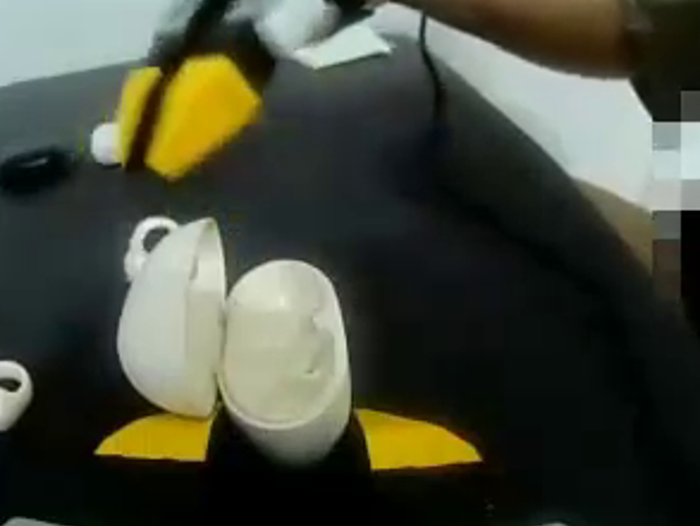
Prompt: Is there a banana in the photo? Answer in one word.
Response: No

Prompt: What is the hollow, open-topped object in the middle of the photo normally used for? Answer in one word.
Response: Storage

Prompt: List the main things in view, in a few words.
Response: White container, rounded white lid, black oval object, yellow-tipped grippers, arm

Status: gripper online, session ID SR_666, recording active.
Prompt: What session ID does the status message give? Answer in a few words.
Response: SR_666

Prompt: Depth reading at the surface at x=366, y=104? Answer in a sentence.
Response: The camera depth at the surface at x=366, y=104 is 362 millimetres.

